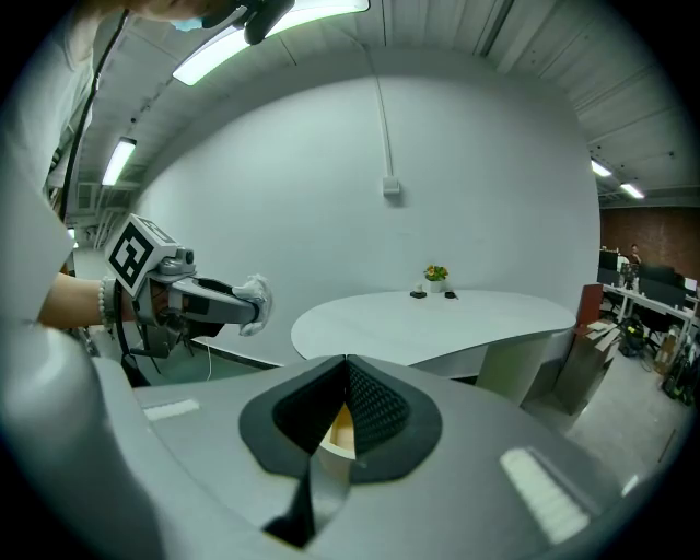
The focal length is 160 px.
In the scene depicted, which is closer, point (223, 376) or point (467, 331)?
point (467, 331)

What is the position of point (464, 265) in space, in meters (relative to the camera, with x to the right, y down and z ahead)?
(0.642, -0.065, 0.820)

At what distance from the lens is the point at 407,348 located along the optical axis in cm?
41.4

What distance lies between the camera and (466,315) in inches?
21.47

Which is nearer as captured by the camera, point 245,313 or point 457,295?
point 245,313

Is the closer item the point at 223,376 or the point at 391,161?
the point at 391,161

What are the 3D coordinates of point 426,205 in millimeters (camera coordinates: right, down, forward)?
(407, -384, 800)

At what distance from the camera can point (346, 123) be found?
2.530 ft

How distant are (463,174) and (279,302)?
138.7cm

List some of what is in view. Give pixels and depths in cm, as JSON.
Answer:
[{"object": "small plant", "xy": [435, 275], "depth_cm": 78.9}]

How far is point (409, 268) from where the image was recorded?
0.88m

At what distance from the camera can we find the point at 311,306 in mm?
1047

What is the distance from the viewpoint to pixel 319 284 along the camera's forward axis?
1.00 metres

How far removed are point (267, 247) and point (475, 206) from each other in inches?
50.52

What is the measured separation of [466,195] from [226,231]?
1613 millimetres

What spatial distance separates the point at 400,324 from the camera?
1.803 feet

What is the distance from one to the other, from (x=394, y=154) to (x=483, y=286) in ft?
2.97

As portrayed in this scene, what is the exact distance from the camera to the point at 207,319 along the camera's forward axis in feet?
0.47
